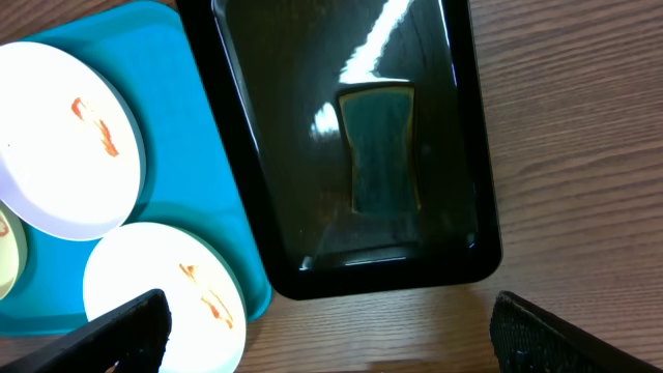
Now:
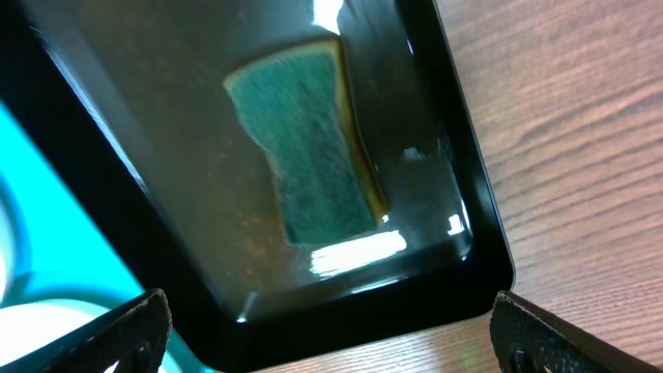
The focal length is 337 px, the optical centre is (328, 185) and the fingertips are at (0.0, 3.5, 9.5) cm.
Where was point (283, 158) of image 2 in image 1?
[364, 154]
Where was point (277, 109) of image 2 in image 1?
[370, 123]
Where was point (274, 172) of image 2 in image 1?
[355, 163]
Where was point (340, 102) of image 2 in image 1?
[409, 126]
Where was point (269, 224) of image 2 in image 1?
[339, 199]
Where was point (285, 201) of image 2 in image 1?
[359, 183]
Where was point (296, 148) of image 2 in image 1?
[376, 150]
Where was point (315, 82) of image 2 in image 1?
[398, 111]
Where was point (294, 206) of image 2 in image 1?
[365, 187]
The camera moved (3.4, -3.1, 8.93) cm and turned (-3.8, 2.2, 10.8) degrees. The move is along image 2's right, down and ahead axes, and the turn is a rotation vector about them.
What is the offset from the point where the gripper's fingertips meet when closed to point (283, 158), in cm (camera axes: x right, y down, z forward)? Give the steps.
Match in image 1: (364, 154)
Lens distortion: small
Corrected for the turn = (364, 154) rotated by (3.8, -2.2, -10.8) degrees = (343, 127)
Disparity in x = 343 - 283 = 60 px
Pixels from centre = 343 - 328 = 15 px
Depth = (focal length * move right - pixels from centre * move ahead) / disparity = (337 * 3.4 - 15 * 8.93) / 60 = (1145.8 - 133.95) / 60 = 1011.85 / 60 = 16.9 cm
Right of the camera = (x - centre x) * depth / focal length = (283 - 328) * 16.9 / 337 = -2.3 cm
Down from the camera = (y - centre y) * depth / focal length = (158 - 185) * 16.9 / 337 = -1.4 cm
Offset = (right, down, depth) - fingertips = (-2.3, -1.4, 16.9) - (0.0, 3.5, 9.5) = (-2.3, -4.9, 7.4) cm
Between the fingers? no
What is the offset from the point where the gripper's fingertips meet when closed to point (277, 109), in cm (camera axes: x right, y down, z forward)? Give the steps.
Match in image 1: (370, 123)
Lens distortion: small
Corrected for the turn = (370, 123) rotated by (3.8, -2.2, -10.8) degrees = (343, 94)
Disparity in x = 343 - 277 = 66 px
Pixels from centre = 343 - 328 = 15 px
Depth = (focal length * move right - pixels from centre * move ahead) / disparity = (337 * 3.4 - 15 * 8.93) / 66 = (1145.8 - 133.95) / 66 = 1011.85 / 66 = 15.3 cm
Right of the camera = (x - centre x) * depth / focal length = (277 - 328) * 15.3 / 337 = -2.3 cm
Down from the camera = (y - centre y) * depth / focal length = (109 - 185) * 15.3 / 337 = -3.5 cm
Offset = (right, down, depth) - fingertips = (-2.3, -3.5, 15.3) - (0.0, 3.5, 9.5) = (-2.3, -7.0, 5.8) cm
Between the fingers? no
